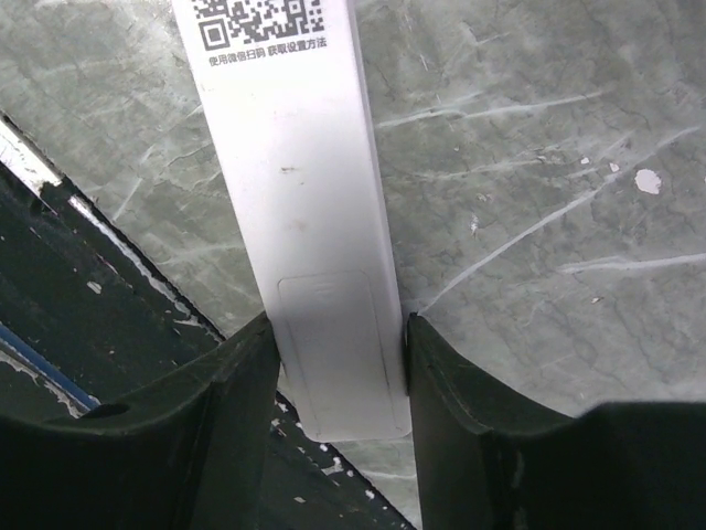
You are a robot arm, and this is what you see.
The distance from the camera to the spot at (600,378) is 15.8 cm.
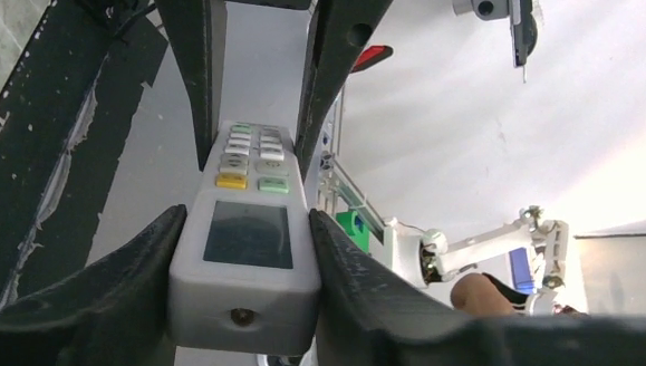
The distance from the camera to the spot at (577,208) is 200.3 cm.
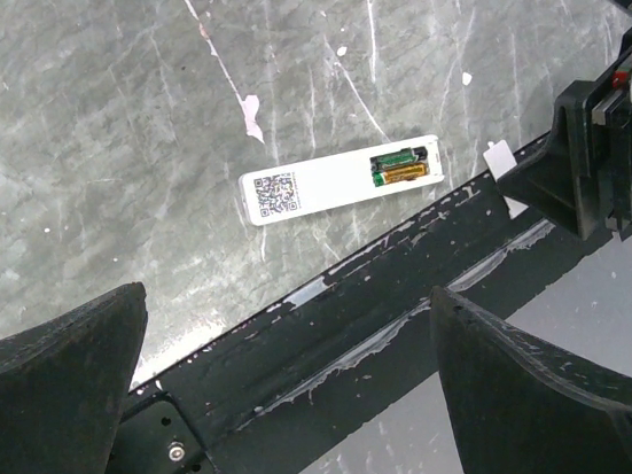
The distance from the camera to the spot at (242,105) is 33.8 cm.
